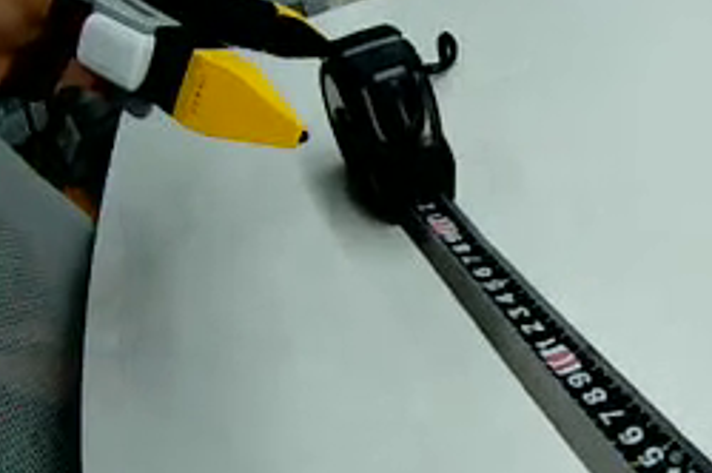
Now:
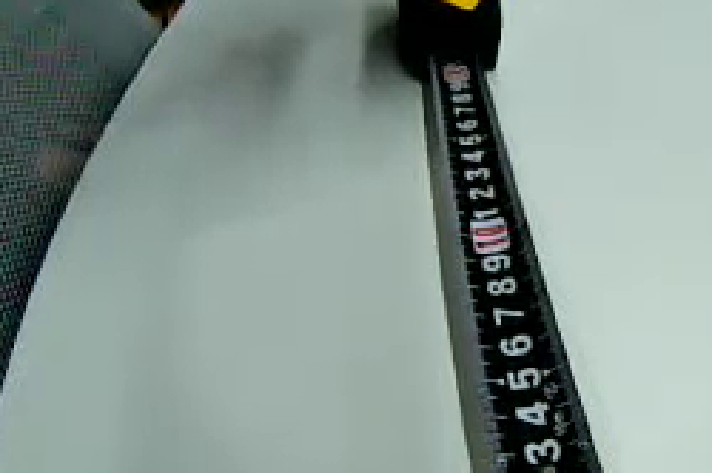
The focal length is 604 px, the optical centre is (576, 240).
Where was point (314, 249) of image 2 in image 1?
[364, 392]
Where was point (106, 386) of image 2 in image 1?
out of view
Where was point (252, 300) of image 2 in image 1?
[328, 452]
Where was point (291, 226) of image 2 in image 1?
[332, 378]
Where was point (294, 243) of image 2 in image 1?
[343, 392]
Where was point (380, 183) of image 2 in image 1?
[394, 321]
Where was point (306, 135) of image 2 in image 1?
[301, 294]
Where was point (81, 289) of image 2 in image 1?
out of view
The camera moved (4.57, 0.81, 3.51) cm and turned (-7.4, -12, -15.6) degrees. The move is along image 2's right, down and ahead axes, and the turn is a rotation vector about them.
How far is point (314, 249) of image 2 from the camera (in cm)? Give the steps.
Same point in image 1: (364, 392)
Lens distortion: too large to triangulate
Depth: about 18.7 cm
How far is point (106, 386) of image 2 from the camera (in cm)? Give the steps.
Same point in image 1: out of view, so can't triangulate
Depth: about 14.5 cm
